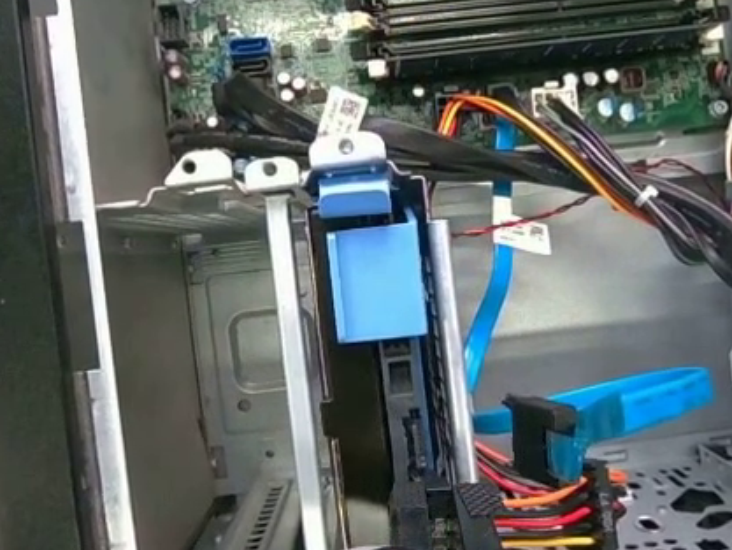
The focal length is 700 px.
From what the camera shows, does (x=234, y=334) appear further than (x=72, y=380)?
Yes

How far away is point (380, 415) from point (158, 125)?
0.169 m

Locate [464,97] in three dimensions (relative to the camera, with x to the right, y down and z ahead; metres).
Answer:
(0.038, -0.069, 0.268)

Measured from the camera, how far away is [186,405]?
286 mm

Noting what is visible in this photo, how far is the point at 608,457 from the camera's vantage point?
1.043 ft

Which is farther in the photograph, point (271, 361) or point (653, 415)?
point (271, 361)

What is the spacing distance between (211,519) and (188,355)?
67mm

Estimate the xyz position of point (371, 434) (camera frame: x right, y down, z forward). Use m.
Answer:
(0.001, 0.038, 0.167)

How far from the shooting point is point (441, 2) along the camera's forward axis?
0.950ft

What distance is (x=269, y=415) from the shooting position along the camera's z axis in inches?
12.47

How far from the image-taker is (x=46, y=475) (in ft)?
0.482

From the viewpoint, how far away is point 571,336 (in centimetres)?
31.9

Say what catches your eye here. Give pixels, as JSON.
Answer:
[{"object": "blue flat disk wire", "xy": [610, 410]}]

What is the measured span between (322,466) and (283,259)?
0.050m

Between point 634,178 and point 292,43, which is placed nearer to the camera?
point 634,178

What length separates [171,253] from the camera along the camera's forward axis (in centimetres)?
28.9

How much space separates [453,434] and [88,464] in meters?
0.084

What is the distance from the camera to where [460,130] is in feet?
0.908
